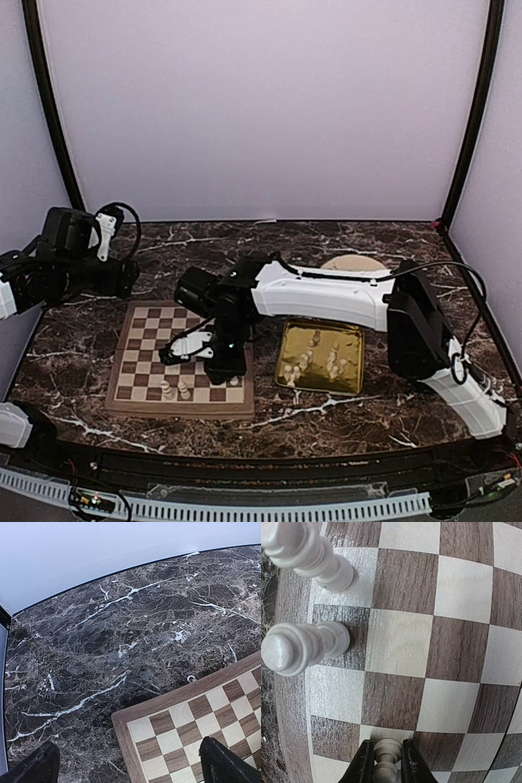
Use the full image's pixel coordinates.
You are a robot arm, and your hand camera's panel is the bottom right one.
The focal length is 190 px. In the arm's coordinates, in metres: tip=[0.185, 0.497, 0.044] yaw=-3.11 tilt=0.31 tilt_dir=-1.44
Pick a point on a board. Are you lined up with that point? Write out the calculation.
Board: at (457, 630)
Going straight down, the gripper lands at: (387, 744)
Offset right in the picture: about 0.034 m
Offset up in the picture: about 0.063 m
Picture right, in the arm's axes = (cos(yaw), sin(yaw)) = (cos(-3.11), sin(-3.11)) = (-1.000, -0.032)
Picture up, in the arm's axes = (-sin(yaw), cos(yaw)) = (0.032, -1.000)
Move = offset right * picture right + offset up * picture up = 0.034 * (-1.000, -0.032) + 0.063 * (0.032, -1.000) = (-0.032, -0.064) m
New position = tip + move = (0.185, 0.497) + (-0.032, -0.064) = (0.153, 0.433) m
Distance to move = sqrt((-0.032)^2 + (-0.064)^2) = 0.072 m
Lined up (within 0.02 m)? 0.072 >= 0.02, so no
